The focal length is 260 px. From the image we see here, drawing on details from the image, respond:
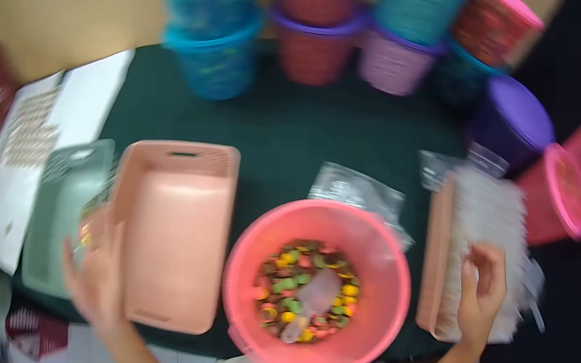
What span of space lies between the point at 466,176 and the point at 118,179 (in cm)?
65.8

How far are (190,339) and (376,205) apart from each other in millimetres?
436

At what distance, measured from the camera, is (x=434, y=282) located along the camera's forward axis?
0.38 m

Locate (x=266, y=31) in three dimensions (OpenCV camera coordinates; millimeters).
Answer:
(-50, -325, 501)

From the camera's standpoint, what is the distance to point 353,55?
57.7 centimetres

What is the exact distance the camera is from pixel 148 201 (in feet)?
1.50

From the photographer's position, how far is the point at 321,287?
1.332 feet

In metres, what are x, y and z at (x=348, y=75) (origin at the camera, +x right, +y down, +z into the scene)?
(0.151, -0.279, 0.640)

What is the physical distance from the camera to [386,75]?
57.8cm

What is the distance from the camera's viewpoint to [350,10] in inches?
16.63

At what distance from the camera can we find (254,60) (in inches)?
21.89

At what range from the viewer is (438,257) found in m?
0.40

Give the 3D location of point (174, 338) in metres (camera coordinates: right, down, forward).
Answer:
(-0.208, 0.281, 0.378)

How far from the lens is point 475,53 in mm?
451
